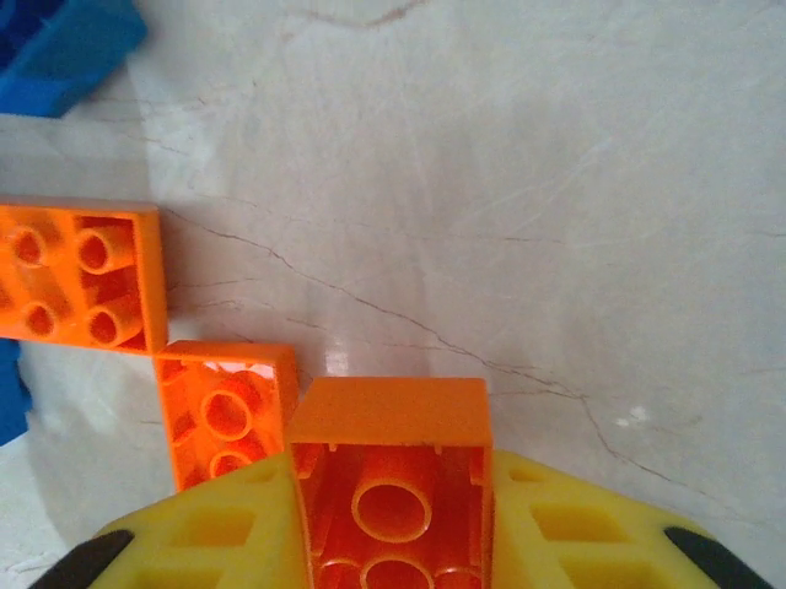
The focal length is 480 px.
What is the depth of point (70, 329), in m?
0.107
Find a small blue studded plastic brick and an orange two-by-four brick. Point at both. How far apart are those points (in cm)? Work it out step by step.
Small blue studded plastic brick: pixel (62, 46), depth ~ 8.9 cm
Orange two-by-four brick: pixel (375, 477), depth ~ 7.8 cm
Gap across the image ~ 9.6 cm
Depth gap = 8.9 - 7.8 = 1.1 cm
Total distance = sqrt(gap across the image**2 + depth gap**2) = sqrt(9.6**2 + 1.1**2) = 9.7 cm
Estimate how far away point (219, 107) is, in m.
0.107
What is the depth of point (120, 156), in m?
0.115
